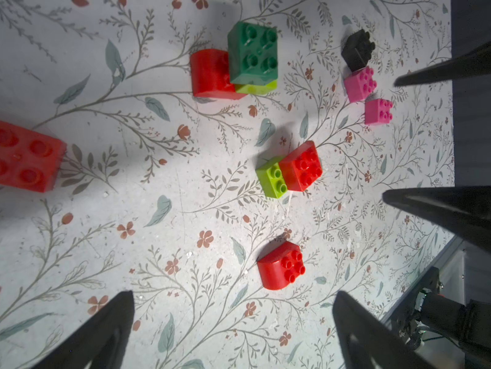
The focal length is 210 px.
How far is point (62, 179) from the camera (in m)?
0.142
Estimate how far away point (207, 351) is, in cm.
20.4
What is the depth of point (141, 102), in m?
0.163
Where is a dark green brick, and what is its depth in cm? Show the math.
Pixel: (253, 48)
Opposite edges: (228, 54), (277, 53)
Apparent size = sqrt((277 - 228)**2 + (54 - 53)**2) = 49 px
True size ~ 3.5 cm
Distance from the camera = focal length * true size / apparent size = 210 * 3.5 / 49 = 15.0 cm
